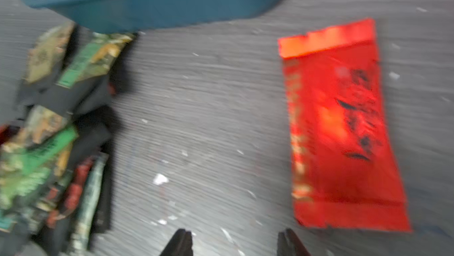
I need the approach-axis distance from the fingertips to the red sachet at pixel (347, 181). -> 0.027m
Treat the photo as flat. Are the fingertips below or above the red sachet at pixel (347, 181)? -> below
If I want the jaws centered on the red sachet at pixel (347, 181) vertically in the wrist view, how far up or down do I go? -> 0.005m up
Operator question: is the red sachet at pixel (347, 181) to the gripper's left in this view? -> no
